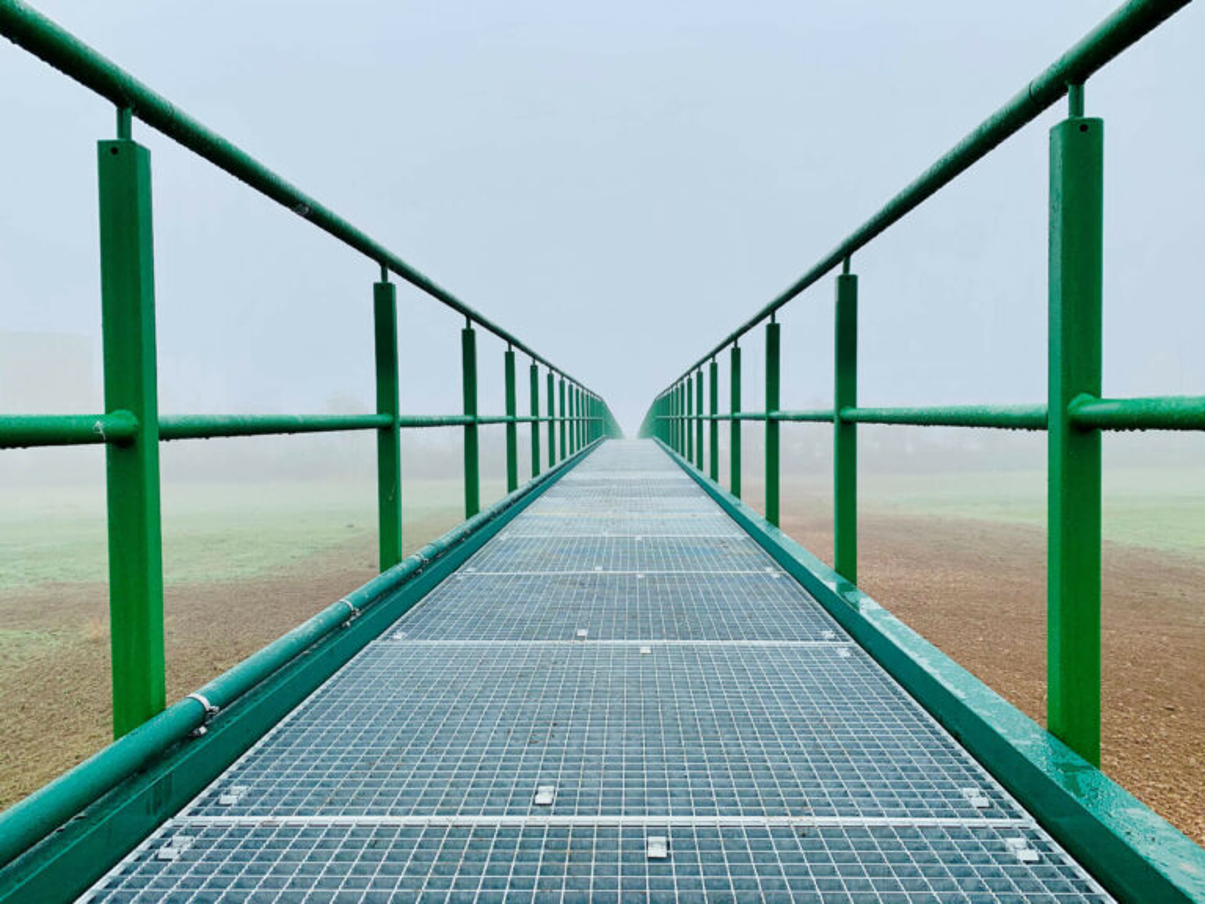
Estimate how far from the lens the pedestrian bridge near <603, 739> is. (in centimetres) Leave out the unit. 161.1
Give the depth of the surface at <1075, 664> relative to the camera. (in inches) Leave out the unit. 55.8
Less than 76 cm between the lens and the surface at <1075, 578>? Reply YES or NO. NO
